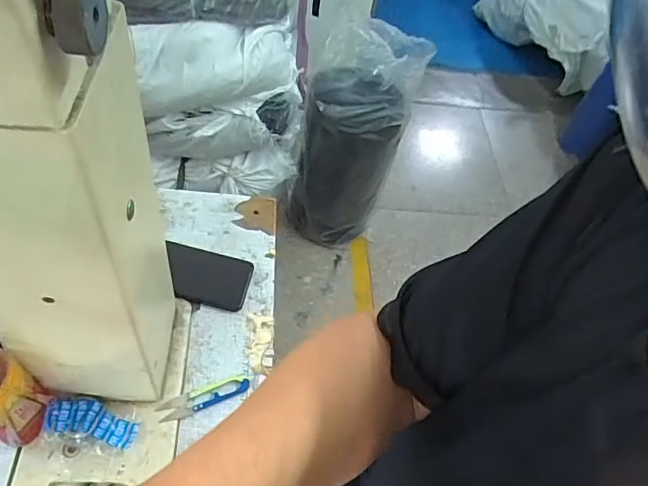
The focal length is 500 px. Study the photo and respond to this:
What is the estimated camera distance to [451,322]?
30.2 centimetres

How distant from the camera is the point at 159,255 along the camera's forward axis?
651 mm

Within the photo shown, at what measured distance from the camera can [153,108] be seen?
1226 millimetres

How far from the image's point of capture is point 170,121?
1271 mm

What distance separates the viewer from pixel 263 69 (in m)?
1.17

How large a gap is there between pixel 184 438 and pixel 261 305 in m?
0.21

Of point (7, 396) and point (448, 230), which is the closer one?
point (7, 396)

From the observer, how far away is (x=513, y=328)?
10.67 inches

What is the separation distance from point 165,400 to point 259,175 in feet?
2.90

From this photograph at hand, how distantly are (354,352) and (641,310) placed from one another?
17.5 cm

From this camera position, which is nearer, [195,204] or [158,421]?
[158,421]

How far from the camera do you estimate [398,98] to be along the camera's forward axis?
1.19m

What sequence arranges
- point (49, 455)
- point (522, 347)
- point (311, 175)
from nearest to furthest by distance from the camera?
point (522, 347) < point (49, 455) < point (311, 175)

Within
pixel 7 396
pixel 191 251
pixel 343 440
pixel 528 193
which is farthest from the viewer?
pixel 528 193

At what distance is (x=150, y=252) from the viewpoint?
64.5 centimetres

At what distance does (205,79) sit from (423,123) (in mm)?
1076

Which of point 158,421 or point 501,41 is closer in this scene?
point 158,421

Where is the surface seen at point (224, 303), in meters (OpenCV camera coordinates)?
(-0.146, 0.088, 0.719)

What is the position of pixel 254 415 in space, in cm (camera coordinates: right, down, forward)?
(-3.9, 9.7, 27.6)

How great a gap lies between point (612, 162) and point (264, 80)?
1.05 metres

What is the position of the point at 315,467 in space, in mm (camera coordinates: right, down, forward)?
(-5, 134, 295)

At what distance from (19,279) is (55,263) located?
0.04 meters

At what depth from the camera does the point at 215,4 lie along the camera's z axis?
3.627 feet
